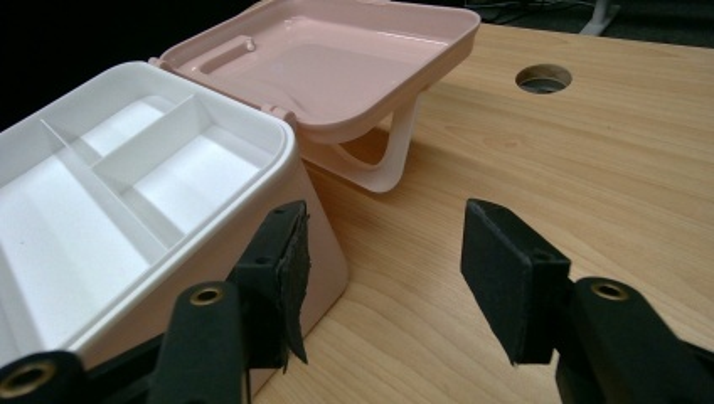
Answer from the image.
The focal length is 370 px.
1. Check if point 430,175 is closer to camera than point 580,211. (yes/no)
no
2. farther from camera: point 133,255 than point 463,352? (yes/no)
no
3. State how much farther from the camera point 374,26 is than point 199,184. (in millimetres)
103
